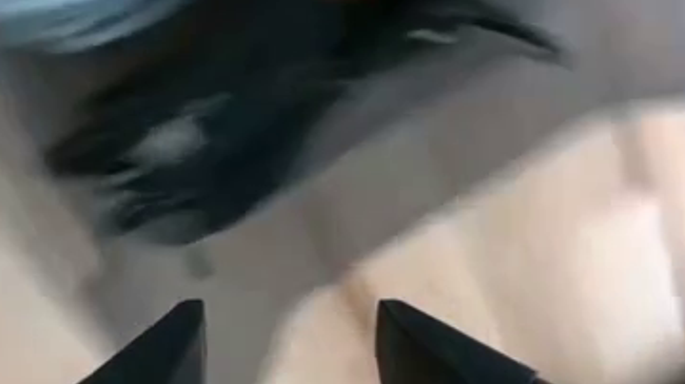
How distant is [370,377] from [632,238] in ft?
0.46

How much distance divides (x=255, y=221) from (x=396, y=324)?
135 millimetres

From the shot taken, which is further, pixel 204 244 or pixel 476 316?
pixel 476 316

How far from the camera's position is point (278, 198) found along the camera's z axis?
0.743 feet

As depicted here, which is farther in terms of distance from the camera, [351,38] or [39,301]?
[39,301]

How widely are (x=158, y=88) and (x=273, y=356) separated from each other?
13.2 cm

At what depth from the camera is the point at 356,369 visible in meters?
0.26

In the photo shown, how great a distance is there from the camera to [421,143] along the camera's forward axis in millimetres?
245

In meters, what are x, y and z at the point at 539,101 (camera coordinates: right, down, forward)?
(0.076, -0.035, 0.258)

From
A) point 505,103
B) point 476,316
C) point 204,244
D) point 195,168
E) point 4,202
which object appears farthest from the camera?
point 476,316

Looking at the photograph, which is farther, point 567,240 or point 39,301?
point 567,240

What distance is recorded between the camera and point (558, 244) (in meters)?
0.29

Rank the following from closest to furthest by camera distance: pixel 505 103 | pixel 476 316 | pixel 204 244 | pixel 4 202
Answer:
pixel 4 202
pixel 204 244
pixel 505 103
pixel 476 316

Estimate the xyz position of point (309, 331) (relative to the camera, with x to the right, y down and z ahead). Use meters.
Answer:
(-0.014, 0.056, 0.248)

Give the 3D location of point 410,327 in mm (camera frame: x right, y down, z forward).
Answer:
(10, 20, 95)

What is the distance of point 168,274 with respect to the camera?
0.711 feet

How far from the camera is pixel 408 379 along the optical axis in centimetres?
9.3

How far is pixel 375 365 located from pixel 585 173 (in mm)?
123

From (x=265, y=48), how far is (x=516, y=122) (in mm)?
132

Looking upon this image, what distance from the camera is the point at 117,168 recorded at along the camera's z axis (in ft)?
0.50

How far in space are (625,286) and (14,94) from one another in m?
0.28

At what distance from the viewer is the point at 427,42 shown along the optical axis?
0.20m

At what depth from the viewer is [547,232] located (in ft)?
0.94
